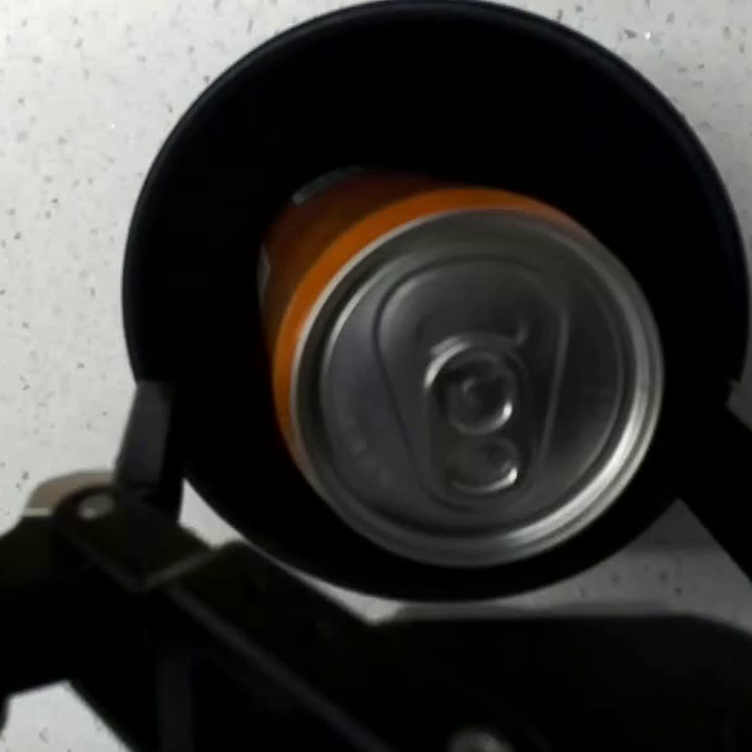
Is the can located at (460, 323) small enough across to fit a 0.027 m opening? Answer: No.
